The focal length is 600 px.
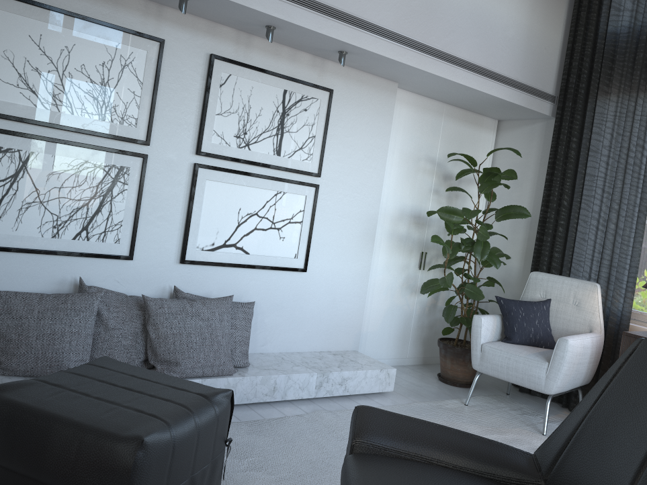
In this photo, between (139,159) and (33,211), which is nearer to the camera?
(33,211)

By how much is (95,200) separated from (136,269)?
401mm

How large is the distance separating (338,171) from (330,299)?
784mm

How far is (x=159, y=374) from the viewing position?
2.10m

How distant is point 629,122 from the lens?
3.59 metres

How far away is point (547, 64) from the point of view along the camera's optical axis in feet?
13.2

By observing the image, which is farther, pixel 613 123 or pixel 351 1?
pixel 613 123

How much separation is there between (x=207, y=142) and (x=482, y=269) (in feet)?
7.00

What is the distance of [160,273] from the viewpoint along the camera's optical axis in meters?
3.02

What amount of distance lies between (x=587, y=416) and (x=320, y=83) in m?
2.41

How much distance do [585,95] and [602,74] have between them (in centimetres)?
16

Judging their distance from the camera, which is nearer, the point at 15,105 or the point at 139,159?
the point at 15,105

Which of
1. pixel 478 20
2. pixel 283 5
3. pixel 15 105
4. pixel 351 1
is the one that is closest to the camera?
pixel 15 105

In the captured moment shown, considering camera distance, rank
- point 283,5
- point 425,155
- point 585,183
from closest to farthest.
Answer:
1. point 283,5
2. point 585,183
3. point 425,155

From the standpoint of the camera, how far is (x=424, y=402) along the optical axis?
347 cm

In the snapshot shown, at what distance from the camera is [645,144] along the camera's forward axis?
356 cm

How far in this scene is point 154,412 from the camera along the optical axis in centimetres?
173

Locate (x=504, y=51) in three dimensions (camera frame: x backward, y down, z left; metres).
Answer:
(-3.75, -1.22, -1.15)

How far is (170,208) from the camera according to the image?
3001 mm

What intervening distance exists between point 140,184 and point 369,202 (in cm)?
148

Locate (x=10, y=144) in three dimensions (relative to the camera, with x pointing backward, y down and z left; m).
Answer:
(-2.52, -0.42, 1.34)

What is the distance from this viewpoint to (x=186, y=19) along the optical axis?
2.91m

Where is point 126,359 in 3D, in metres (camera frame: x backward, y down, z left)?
(-2.73, 0.53, 0.90)
